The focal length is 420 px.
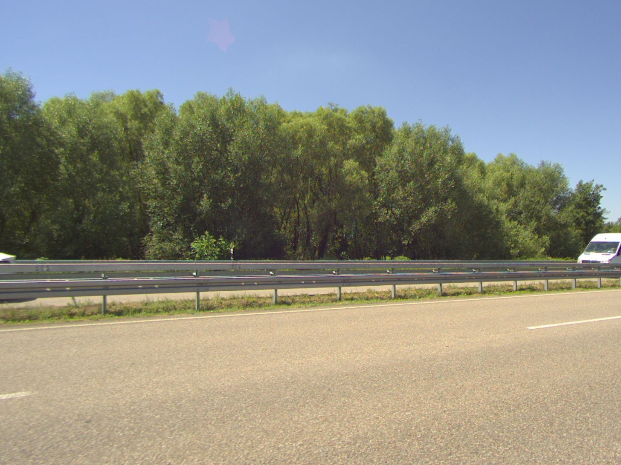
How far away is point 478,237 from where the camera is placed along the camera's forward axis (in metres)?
40.7

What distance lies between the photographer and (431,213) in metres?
34.0

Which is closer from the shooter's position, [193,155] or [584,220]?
[193,155]

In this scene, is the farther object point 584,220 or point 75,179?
point 584,220

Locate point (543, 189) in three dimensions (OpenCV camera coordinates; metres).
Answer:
(28.33, -5.03, 50.35)

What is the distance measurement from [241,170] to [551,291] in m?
19.7

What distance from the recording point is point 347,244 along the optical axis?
1659 inches

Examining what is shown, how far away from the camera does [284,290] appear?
12.9 meters

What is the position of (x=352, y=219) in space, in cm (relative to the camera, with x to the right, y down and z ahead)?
(349, -104, 3497)

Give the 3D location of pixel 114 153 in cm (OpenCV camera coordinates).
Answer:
(-1205, -463, 2634)

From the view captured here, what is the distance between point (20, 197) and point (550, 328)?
28.4 meters

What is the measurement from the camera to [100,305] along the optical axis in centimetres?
929

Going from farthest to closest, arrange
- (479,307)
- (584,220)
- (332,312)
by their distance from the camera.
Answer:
(584,220) → (479,307) → (332,312)

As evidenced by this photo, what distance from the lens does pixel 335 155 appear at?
123 ft

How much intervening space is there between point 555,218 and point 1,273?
53.0 meters

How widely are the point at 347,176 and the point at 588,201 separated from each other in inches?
1693

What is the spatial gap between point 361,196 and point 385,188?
3694mm

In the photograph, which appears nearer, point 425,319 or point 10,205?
point 425,319

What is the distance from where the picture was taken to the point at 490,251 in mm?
43616

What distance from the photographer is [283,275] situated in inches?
424

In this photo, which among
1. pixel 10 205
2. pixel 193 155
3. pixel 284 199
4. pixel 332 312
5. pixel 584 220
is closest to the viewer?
pixel 332 312

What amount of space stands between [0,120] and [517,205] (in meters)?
48.7

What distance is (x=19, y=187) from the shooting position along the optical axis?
2417 centimetres
